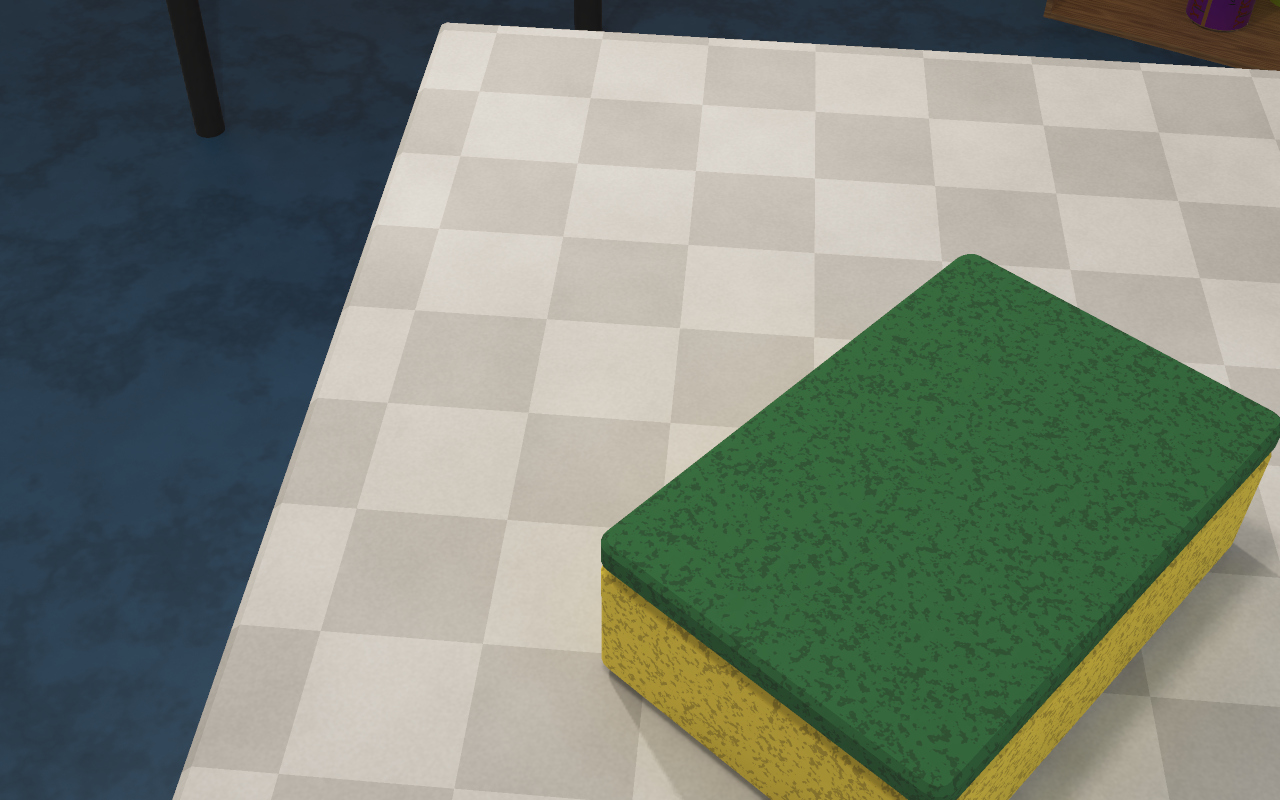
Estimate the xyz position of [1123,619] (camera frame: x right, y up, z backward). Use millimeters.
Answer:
(75, -34, -235)

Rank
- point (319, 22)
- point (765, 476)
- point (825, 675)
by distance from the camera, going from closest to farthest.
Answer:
point (825, 675)
point (765, 476)
point (319, 22)

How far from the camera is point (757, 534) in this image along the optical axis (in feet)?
0.774

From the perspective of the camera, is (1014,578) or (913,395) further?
(913,395)

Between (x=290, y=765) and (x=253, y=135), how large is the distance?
1.290 meters

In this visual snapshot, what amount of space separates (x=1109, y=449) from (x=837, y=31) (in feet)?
4.660

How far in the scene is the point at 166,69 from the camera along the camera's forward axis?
1.534 m

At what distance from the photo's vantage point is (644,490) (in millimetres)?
287

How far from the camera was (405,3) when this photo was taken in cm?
163.5

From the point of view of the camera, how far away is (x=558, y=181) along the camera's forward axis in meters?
0.357

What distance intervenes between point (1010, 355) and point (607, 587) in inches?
3.33

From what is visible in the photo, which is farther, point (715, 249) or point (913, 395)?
point (715, 249)

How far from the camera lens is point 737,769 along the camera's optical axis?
240 millimetres

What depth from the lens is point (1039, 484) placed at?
24.4 cm

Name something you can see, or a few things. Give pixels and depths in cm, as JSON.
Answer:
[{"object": "sponge", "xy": [931, 546], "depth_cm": 23.5}]

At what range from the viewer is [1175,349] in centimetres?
31.7

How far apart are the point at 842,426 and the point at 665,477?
47 millimetres

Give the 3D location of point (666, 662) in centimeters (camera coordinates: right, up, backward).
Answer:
(0.4, -4.2, -23.8)
